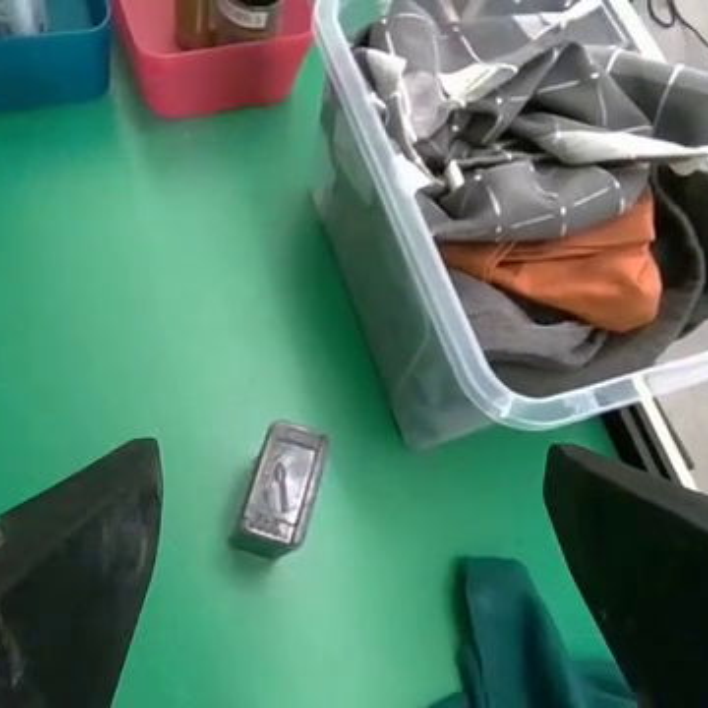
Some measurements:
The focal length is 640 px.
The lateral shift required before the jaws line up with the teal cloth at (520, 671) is 11.0 cm right.
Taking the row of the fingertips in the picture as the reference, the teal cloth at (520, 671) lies below it.
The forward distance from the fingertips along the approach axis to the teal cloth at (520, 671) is 16.9 cm.
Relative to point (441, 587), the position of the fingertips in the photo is higher.
